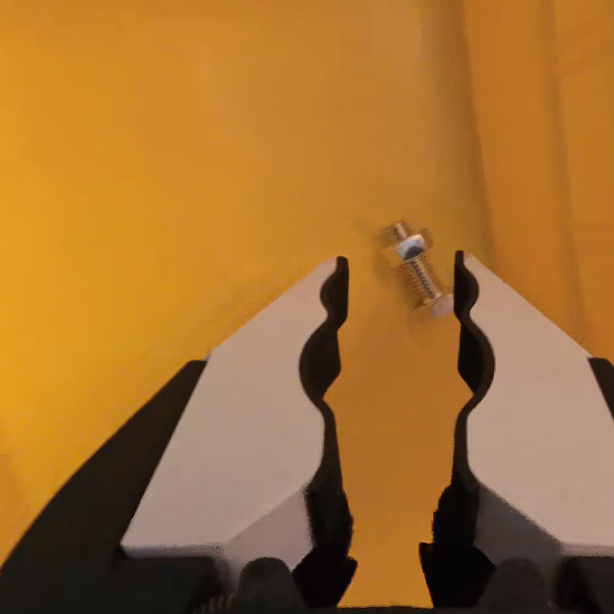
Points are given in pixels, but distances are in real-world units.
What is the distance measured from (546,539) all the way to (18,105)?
0.639 ft

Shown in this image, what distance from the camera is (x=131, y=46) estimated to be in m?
0.17

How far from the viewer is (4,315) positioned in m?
0.19

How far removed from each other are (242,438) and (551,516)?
0.156ft

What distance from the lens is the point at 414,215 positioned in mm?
178

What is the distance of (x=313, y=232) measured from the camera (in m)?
0.18

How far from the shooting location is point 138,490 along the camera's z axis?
77mm

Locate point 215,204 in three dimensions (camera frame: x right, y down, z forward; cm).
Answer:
(-2.9, -3.6, 18.1)

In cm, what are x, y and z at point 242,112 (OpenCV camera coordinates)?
(-1.9, -6.6, 17.6)

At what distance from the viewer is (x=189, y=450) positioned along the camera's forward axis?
8.2 centimetres

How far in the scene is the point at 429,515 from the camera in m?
0.20

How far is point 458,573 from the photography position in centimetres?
19.5

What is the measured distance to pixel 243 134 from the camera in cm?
17.7

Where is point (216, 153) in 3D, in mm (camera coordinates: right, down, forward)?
(-28, -53, 179)
